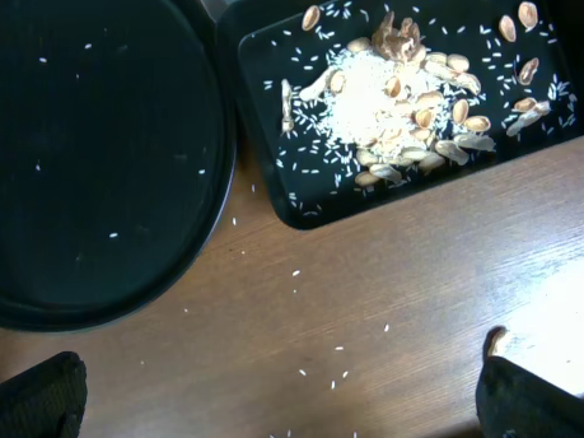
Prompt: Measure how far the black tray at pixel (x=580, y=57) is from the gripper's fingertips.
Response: 0.363 m, roughly.

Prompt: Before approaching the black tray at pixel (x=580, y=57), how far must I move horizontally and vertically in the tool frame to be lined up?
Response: It's 0.233 m to the right and 0.057 m up.

